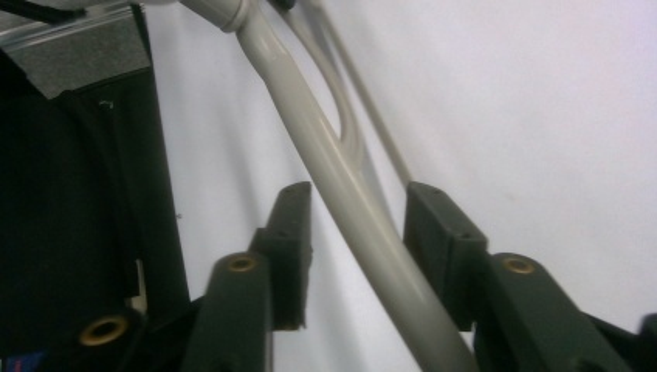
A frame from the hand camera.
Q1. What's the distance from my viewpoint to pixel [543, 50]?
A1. 0.236 meters.

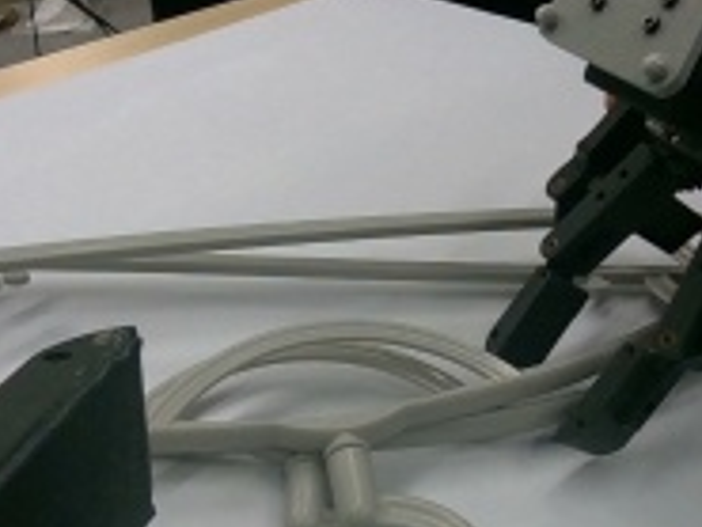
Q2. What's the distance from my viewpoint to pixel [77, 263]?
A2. 0.332 meters.

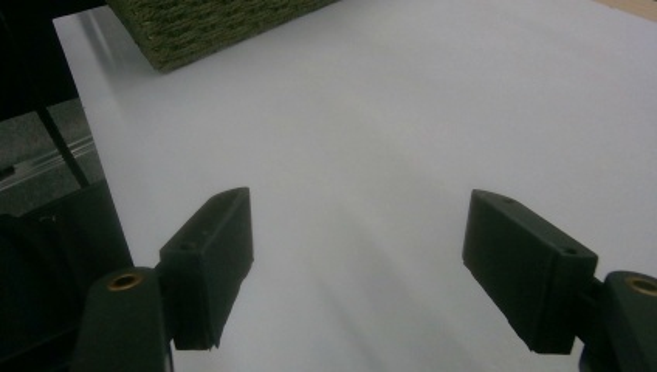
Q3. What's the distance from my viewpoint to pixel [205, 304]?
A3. 0.068 meters.

